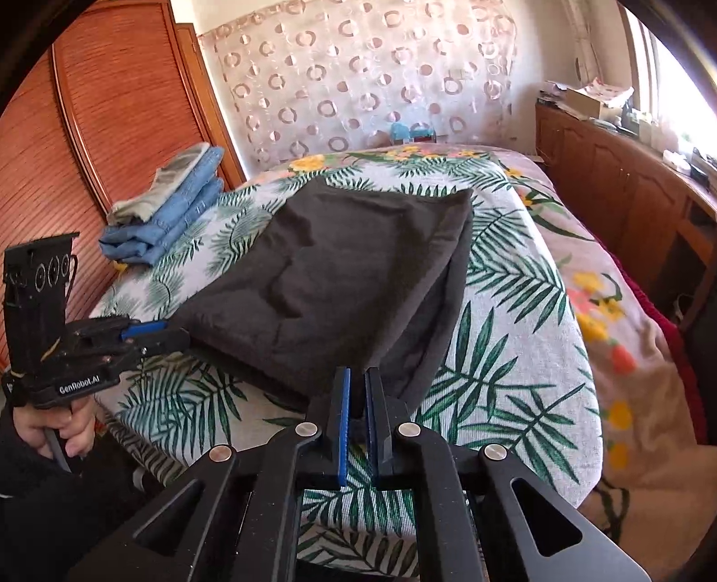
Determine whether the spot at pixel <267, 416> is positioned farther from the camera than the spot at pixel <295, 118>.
No

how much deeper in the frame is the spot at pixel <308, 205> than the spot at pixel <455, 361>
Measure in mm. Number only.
143

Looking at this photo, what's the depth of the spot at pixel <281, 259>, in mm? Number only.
250

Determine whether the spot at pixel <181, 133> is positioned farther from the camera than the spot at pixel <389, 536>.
Yes

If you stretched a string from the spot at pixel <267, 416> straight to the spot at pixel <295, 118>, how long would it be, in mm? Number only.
2226

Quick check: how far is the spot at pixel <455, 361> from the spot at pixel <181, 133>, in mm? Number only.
1410

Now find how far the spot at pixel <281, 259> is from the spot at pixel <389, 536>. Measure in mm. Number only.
228

